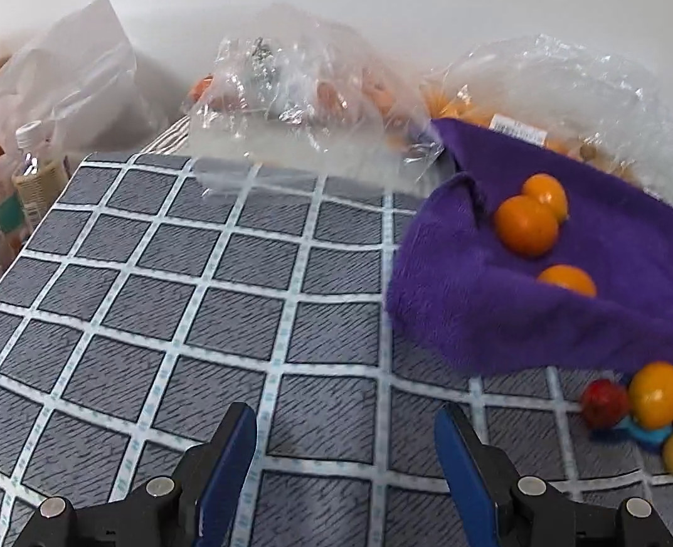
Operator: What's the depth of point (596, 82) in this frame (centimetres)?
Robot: 31.6 cm
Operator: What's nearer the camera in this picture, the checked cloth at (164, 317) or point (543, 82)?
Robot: the checked cloth at (164, 317)
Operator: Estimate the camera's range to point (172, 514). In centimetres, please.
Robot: 6.4 cm
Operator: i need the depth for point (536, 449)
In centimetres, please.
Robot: 12.9 cm
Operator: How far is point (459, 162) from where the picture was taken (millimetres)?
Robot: 236 mm
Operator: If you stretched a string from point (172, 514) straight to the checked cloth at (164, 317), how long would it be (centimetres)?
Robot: 10.4 cm
